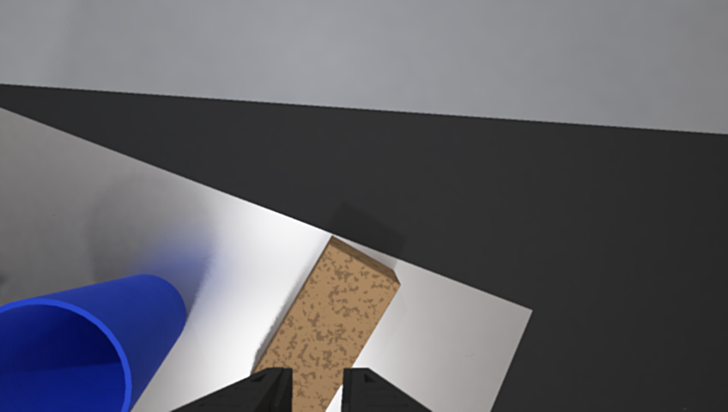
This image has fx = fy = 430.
Measure the box at pixel 330,323 to the cup at pixel 79,354, straight line. (in m)

0.176

How far back from the lens is the box at pixel 330,323 in m?

0.293

The point at 572,78 is further than the point at 73,286 by how much in m?

0.655

